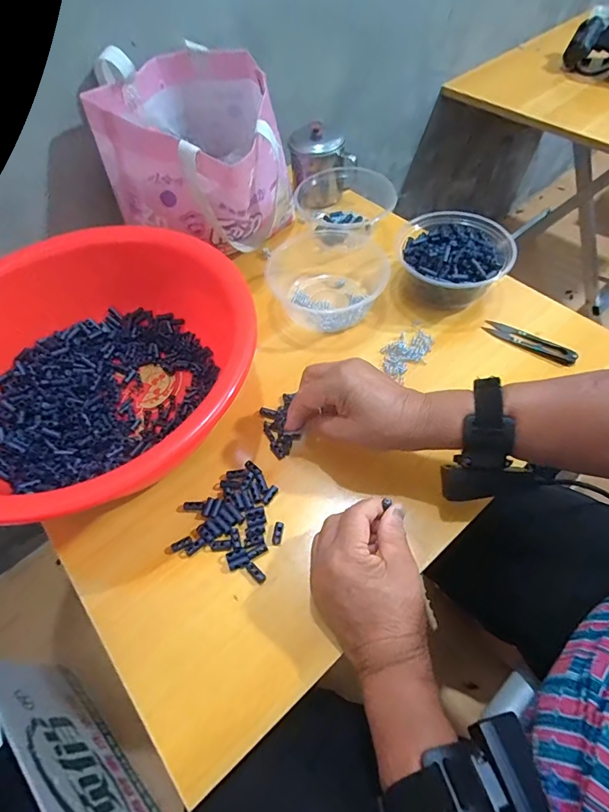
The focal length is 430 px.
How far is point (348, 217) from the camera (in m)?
0.591
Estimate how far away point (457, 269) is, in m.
0.495
